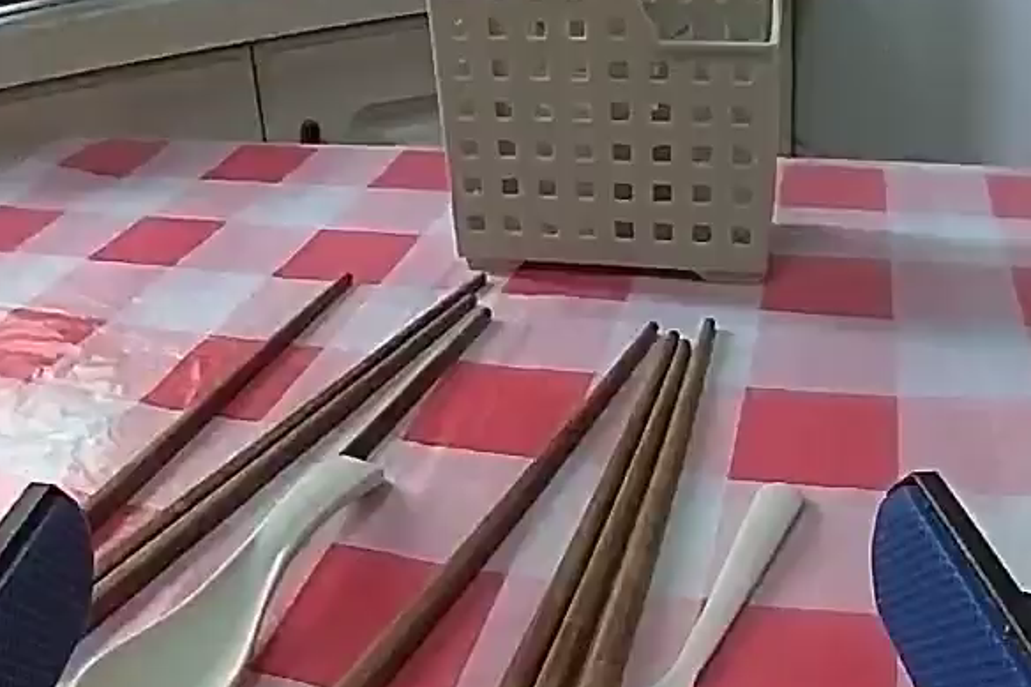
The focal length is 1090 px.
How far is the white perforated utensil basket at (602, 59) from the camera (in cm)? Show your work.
Actual size ≈ 14.7 cm
Opposite edges: (440, 99), (784, 95)
Apparent size = √((784 - 440)² + (99 - 95)²) = 344 px
Distance = focal length · actual size / apparent size = 1090 · 14.7 / 344 = 46.6 cm
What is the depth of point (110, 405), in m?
0.410
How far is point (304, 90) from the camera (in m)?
0.798
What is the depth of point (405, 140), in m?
0.841
